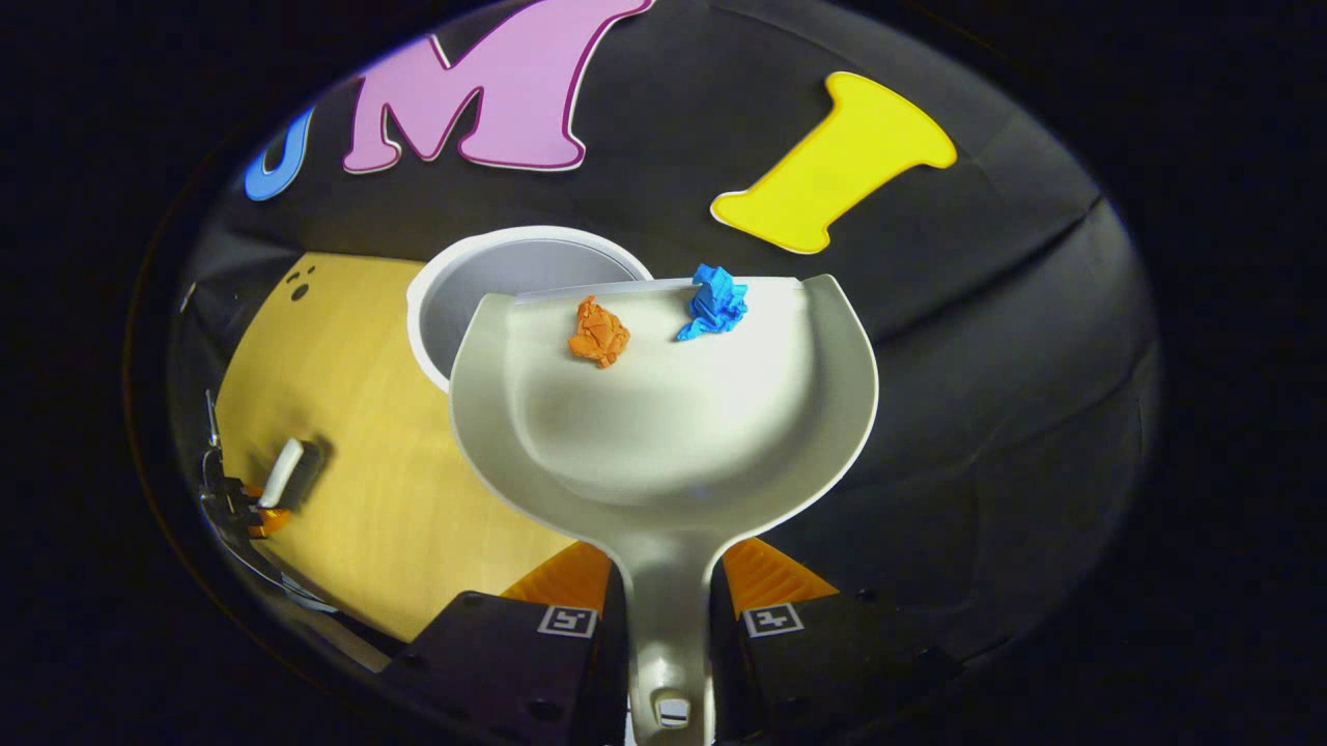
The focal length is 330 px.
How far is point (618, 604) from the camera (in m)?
0.08
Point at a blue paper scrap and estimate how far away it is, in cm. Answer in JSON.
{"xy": [716, 304], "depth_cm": 16.9}
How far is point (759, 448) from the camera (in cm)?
15.9
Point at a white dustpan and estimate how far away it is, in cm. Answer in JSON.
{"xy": [660, 454], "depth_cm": 16.3}
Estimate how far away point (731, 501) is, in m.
0.14
